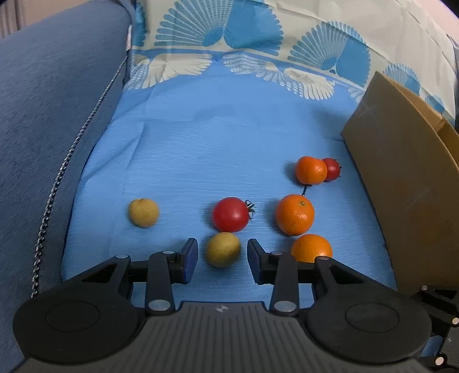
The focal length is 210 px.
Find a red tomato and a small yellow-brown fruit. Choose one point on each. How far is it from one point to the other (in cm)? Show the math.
Red tomato: at (231, 213), depth ~ 17.7 cm
Small yellow-brown fruit: at (223, 246), depth ~ 16.0 cm
Gap across the image ~ 2.5 cm
Depth gap = 17.7 - 16.0 = 1.7 cm
Distance = sqrt(gap across the image**2 + depth gap**2) = sqrt(2.5**2 + 1.7**2) = 3.0 cm
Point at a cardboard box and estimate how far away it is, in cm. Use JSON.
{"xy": [404, 149], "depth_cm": 18.6}
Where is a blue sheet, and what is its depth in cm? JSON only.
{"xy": [185, 143], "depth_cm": 24.2}
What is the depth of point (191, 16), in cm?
31.8
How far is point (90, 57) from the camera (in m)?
0.181
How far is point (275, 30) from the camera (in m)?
0.359
